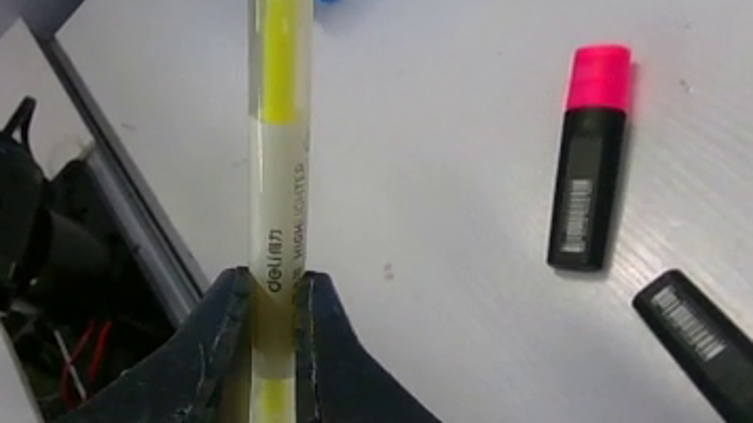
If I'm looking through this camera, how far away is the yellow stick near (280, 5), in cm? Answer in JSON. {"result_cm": 12.5}
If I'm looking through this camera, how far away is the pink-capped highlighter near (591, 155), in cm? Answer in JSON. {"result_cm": 36.1}
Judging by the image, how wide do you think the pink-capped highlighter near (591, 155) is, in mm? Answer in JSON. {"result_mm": 28}
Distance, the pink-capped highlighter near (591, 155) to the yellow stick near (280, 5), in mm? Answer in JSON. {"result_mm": 268}
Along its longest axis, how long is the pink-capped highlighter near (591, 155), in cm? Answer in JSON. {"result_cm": 10.6}
